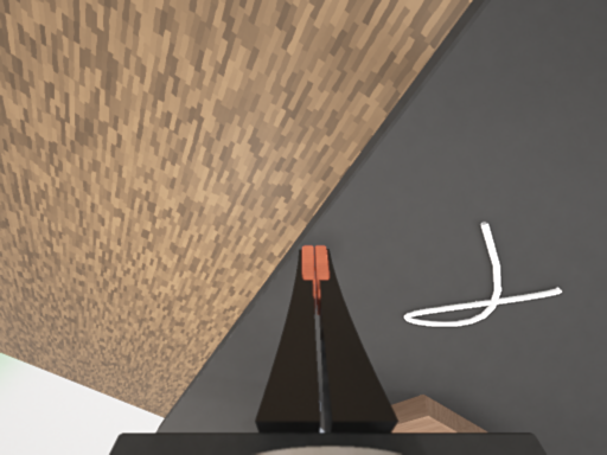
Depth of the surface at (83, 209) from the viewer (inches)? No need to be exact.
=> 60 in.
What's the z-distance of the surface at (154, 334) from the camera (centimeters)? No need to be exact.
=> 223 cm.
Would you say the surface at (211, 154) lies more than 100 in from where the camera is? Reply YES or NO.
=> NO.
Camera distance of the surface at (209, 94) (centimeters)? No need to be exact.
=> 104 cm.
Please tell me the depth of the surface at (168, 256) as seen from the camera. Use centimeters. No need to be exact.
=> 163 cm.
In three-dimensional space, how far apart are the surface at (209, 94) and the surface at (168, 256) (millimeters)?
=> 1098 mm.
